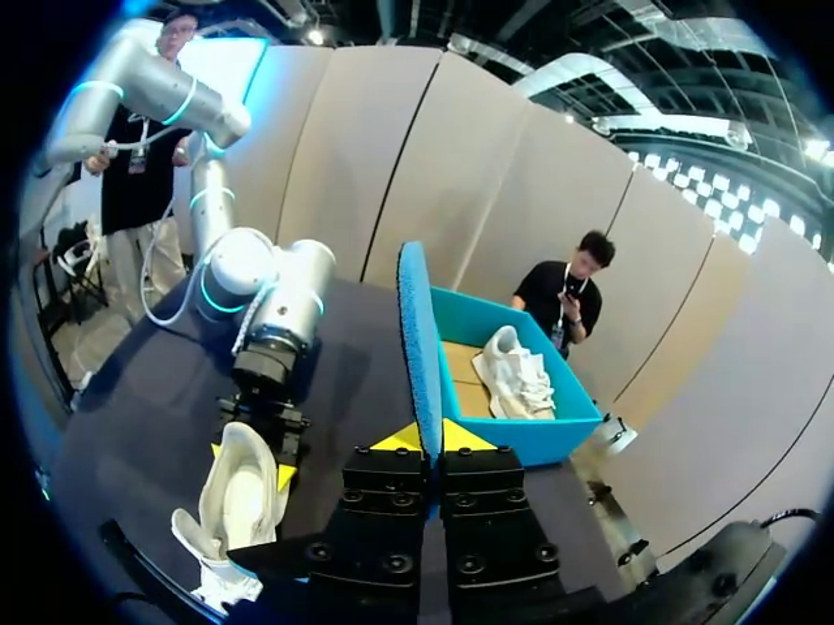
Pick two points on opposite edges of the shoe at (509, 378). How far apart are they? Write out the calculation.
Real size ≈ 12.4 cm
Endpoints: (487, 388), (542, 366)
Apparent size = sqrt((542 - 487)^2 + (388 - 366)^2) = 59 px
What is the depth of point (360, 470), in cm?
7.6
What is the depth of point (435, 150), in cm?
130.5
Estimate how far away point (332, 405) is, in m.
0.426
